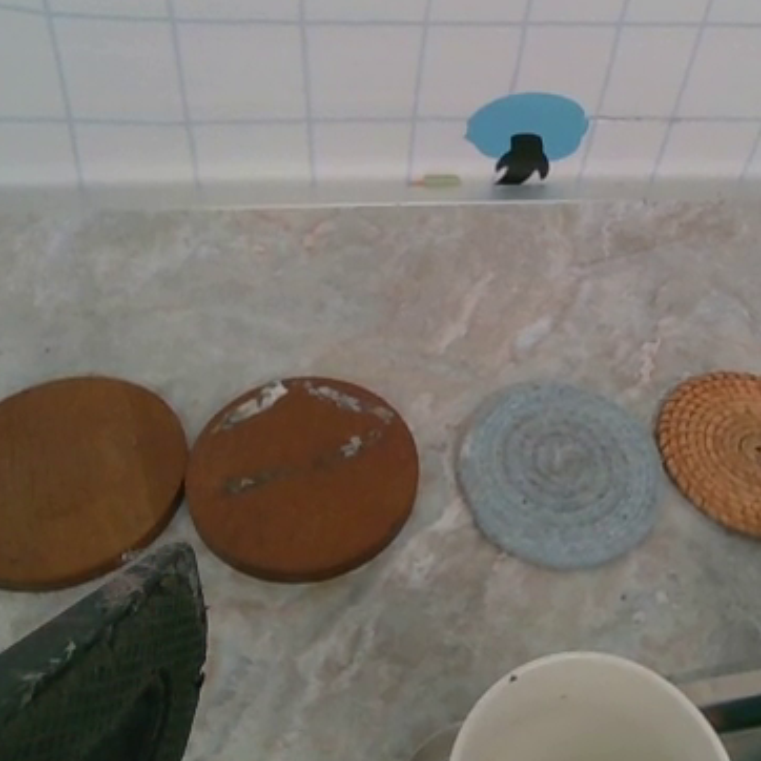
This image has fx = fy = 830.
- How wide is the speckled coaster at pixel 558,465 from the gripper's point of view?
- 10.2 cm
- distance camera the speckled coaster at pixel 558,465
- 41.9 cm
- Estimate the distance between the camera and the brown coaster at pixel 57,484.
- 36.9 cm
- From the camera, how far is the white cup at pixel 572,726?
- 26.6 cm
